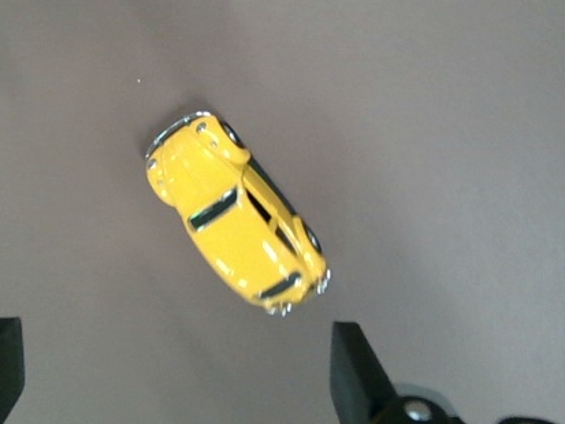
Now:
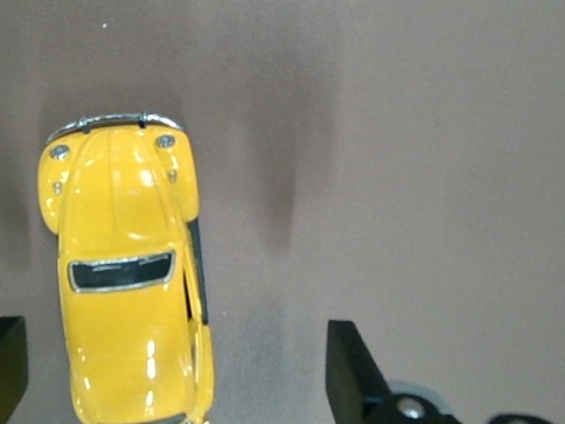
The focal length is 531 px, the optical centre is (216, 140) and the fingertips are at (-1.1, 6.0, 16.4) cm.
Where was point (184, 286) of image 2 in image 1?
[252, 201]
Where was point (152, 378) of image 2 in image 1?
[267, 257]
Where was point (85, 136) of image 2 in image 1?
[161, 147]
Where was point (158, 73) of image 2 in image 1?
[182, 88]
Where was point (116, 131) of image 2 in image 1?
[174, 136]
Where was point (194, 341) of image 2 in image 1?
[281, 228]
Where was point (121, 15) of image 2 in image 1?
[145, 70]
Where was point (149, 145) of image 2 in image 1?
[194, 134]
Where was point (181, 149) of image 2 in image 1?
[212, 126]
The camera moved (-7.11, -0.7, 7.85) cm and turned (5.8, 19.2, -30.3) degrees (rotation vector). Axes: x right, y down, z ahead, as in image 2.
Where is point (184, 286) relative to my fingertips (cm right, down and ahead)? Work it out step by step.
Same point in image 1: (252, 201)
Lens distortion: small
Corrected for the turn = (252, 201) rotated by (-5.8, -19.2, 30.3) degrees = (24, 220)
Shift in x = 24 - 184 = -160 px
Pixels from centre = 24 - 216 = -192 px
Depth = (focal length × move right - pixels from centre × move ahead) / shift = (531 × (-7.11) - (-192) × 7.85) / (-160) = (-3775.41 - (-1507.2)) / (-160) = -2268.21 / (-160) = 14.2 cm
Right of the camera = (x - centre x) × depth / focal length = (184 - 216) × 14.2 / 531 = -0.9 cm
Down from the camera = (y - centre y) × depth / focal length = (286 - 140) × 14.2 / 531 = 3.9 cm
Offset = (right, down, depth) - fingertips = (-0.9, 3.9, 14.2) - (-1.1, 6.0, 16.4) = (0.2, -2.1, -2.2) cm
If I closed now, would that point be between the fingertips? no
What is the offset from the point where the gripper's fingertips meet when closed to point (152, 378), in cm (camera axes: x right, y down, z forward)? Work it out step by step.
Same point in image 1: (267, 257)
Lens distortion: small
Corrected for the turn = (267, 257) rotated by (-5.8, -19.2, 30.3) degrees = (6, 281)
Shift in x = 6 - 152 = -146 px
Pixels from centre = 6 - 216 = -210 px
Depth = (focal length × move right - pixels from centre × move ahead) / shift = (531 × (-7.11) - (-210) × 7.85) / (-146) = (-3775.41 - (-1648.5)) / (-146) = -2126.91 / (-146) = 14.6 cm
Right of the camera = (x - centre x) × depth / focal length = (152 - 216) × 14.6 / 531 = -1.8 cm
Down from the camera = (y - centre y) × depth / focal length = (378 - 140) × 14.6 / 531 = 6.5 cm
Offset = (right, down, depth) - fingertips = (-1.8, 6.5, 14.6) - (-1.1, 6.0, 16.4) = (-0.7, 0.5, -1.8) cm
If I closed now, would that point be between the fingertips? yes
